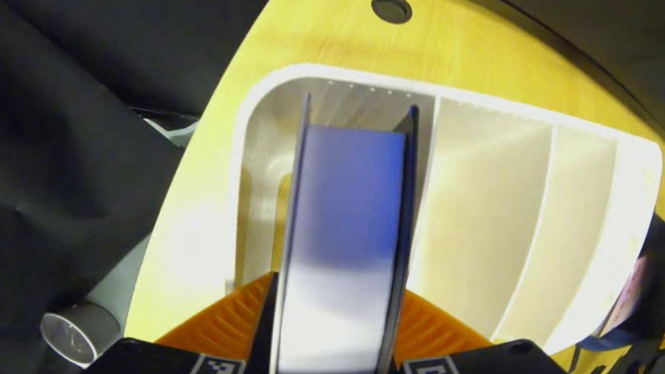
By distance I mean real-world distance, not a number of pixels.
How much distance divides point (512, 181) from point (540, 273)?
0.127 m

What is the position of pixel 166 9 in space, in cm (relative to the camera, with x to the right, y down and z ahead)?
(-26.7, -31.0, 37.8)

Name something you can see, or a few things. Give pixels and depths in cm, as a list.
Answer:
- yellow wooden table [326,32]: 34.1 cm
- white plastic bookshelf [535,198]: 16.8 cm

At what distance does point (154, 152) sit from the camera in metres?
0.654

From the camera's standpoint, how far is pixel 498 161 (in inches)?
8.19

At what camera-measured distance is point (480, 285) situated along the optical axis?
0.210 meters

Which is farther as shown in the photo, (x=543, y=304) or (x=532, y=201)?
(x=543, y=304)

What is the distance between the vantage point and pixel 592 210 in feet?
0.615

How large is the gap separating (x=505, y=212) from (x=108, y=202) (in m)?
0.772

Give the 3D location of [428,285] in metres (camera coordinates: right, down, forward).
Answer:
(0.092, 0.110, 0.286)

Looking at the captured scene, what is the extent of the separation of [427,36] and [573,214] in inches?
12.18

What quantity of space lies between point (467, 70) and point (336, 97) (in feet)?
1.031

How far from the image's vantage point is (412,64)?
13.99 inches

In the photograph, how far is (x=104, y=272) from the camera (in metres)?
0.858

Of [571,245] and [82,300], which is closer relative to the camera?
[571,245]

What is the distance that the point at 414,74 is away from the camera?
13.94 inches

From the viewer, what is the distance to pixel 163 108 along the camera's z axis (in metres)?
0.714

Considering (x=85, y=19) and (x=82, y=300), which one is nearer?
(x=85, y=19)
